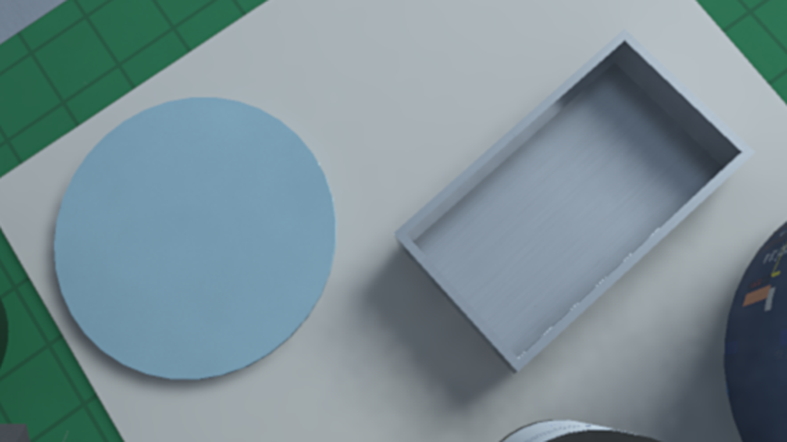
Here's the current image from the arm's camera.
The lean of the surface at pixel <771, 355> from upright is 2 degrees.
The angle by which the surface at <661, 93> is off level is 90 degrees.
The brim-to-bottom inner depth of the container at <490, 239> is 0.022 m.
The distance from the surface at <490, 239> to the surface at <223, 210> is 0.097 m.
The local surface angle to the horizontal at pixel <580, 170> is 0 degrees.
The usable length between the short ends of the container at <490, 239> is 0.101 m.
